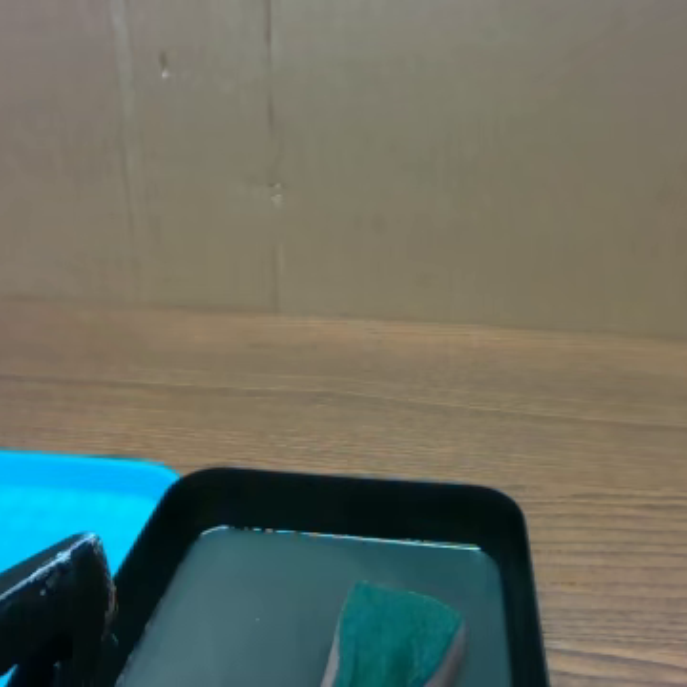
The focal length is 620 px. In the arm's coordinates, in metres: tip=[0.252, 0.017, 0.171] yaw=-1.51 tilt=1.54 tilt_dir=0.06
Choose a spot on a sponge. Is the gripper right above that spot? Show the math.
Sponge: pixel (401, 632)
Spot straight below the gripper: below the image
Gap right in the image ≈ 0.004 m
Gap up in the image ≈ 0.112 m
Image right, in the arm's axes = (cos(yaw), sin(yaw)) = (cos(-1.51), sin(-1.51)) = (0.061, -0.998)
Image up, in the arm's axes = (-sin(yaw), cos(yaw)) = (0.998, 0.061)
Move = gap right · image right + gap up · image up = 0.004 · (0.061, -0.998) + 0.112 · (0.998, 0.061) = (0.112, 0.003) m
New position = tip + move = (0.252, 0.017) + (0.112, 0.003) = (0.364, 0.020) m
Distance to move = √(0.112² + 0.003²) = 0.112 m
Lined up (within 0.02 m)? 0.112 ≥ 0.02, so no
